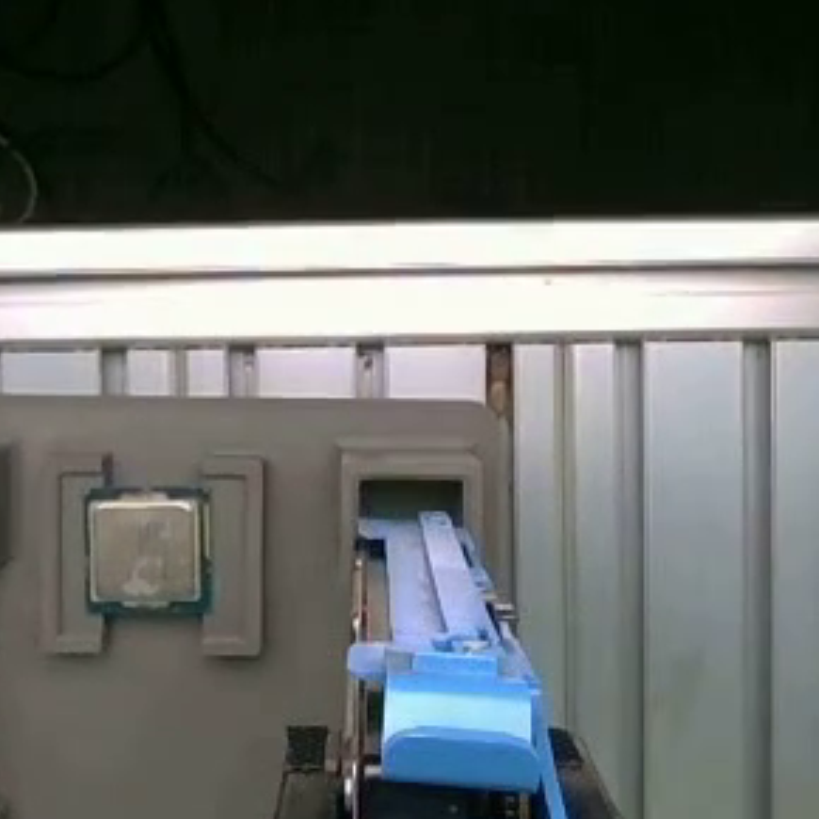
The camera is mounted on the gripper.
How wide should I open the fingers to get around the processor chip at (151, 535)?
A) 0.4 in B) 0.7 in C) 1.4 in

C) 1.4 in

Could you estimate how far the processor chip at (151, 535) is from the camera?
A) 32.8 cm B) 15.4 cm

A) 32.8 cm

